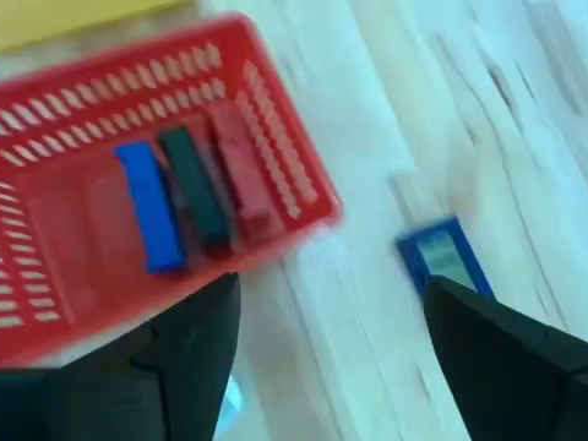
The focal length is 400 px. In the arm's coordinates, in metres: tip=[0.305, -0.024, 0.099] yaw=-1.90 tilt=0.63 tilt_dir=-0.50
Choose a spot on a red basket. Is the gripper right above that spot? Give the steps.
Red basket: pixel (17, 173)
Where the gripper would land: (291, 310)
Offset right in the image ≈ -0.146 m
Offset up in the image ≈ 0.068 m
Image right, in the arm's axes = (cos(yaw), sin(yaw)) = (cos(-1.90), sin(-1.90)) = (-0.323, -0.946)
Image up, in the arm's axes = (-sin(yaw), cos(yaw)) = (0.946, -0.323)
Move = offset right * image right + offset up * image up = -0.146 * (-0.323, -0.946) + 0.068 * (0.946, -0.323) = (0.111, 0.116) m
New position = tip + move = (0.305, -0.024) + (0.111, 0.116) = (0.416, 0.092) m
Distance to move = sqrt(0.111^2 + 0.116^2) = 0.161 m
Lined up (within 0.02 m)? 0.161 >= 0.02, so no
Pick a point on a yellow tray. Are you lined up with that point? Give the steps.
Yellow tray: pixel (0, 23)
Where the gripper would land: (291, 310)
Offset right in the image ≈ -0.154 m
Offset up in the image ≈ 0.140 m
Image right, in the arm's axes = (cos(yaw), sin(yaw)) = (cos(-1.90), sin(-1.90)) = (-0.323, -0.946)
Image up, in the arm's axes = (-sin(yaw), cos(yaw)) = (0.946, -0.323)
Move = offset right * image right + offset up * image up = -0.154 * (-0.323, -0.946) + 0.140 * (0.946, -0.323) = (0.182, 0.100) m
New position = tip + move = (0.305, -0.024) + (0.182, 0.100) = (0.487, 0.076) m
Distance to move = sqrt(0.182^2 + 0.100^2) = 0.208 m
Lined up (within 0.02 m)? 0.208 >= 0.02, so no
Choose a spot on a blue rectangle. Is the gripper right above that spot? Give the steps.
Blue rectangle: pixel (147, 184)
Where the gripper would land: (291, 310)
Offset right in the image ≈ -0.071 m
Offset up in the image ≈ 0.054 m
Image right, in the arm's axes = (cos(yaw), sin(yaw)) = (cos(-1.90), sin(-1.90)) = (-0.323, -0.946)
Image up, in the arm's axes = (-sin(yaw), cos(yaw)) = (0.946, -0.323)
Move = offset right * image right + offset up * image up = -0.071 * (-0.323, -0.946) + 0.054 * (0.946, -0.323) = (0.074, 0.050) m
New position = tip + move = (0.305, -0.024) + (0.074, 0.050) = (0.379, 0.026) m
Distance to move = sqrt(0.074^2 + 0.050^2) = 0.089 m
Lined up (within 0.02 m)? 0.089 >= 0.02, so no
